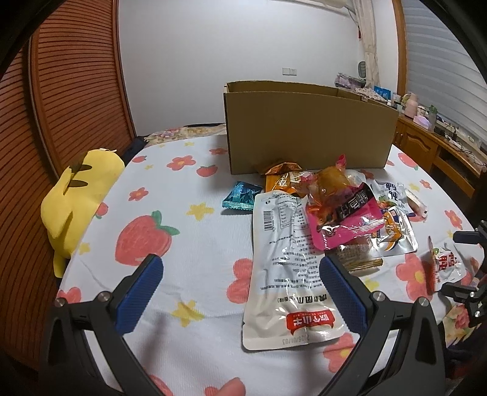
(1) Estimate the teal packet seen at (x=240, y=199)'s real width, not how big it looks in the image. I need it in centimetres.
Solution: 3.1 cm
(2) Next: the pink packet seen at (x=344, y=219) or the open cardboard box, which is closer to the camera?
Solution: the pink packet
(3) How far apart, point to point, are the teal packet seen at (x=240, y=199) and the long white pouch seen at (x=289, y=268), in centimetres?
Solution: 10.3 cm
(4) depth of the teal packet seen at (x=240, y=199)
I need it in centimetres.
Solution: 21.6 cm
